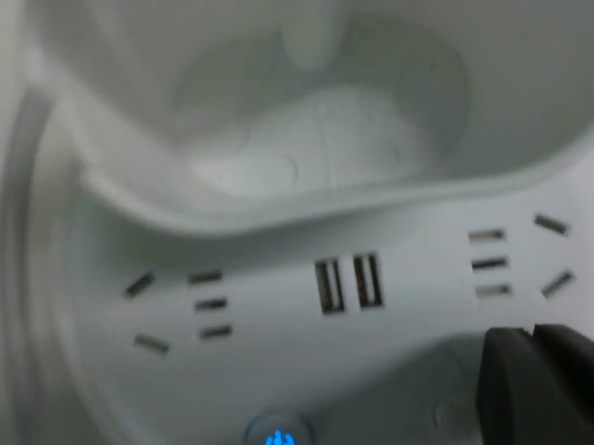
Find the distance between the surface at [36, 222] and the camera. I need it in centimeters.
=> The surface at [36, 222] sits about 15.9 centimeters away.
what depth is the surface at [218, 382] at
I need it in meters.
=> It's about 0.132 meters away.
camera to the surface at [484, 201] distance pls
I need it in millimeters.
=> Approximately 130 millimeters.
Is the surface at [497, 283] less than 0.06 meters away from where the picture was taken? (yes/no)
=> No.
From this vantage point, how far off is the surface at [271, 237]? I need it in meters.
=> Maybe 0.129 meters.
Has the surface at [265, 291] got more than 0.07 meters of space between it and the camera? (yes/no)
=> Yes.
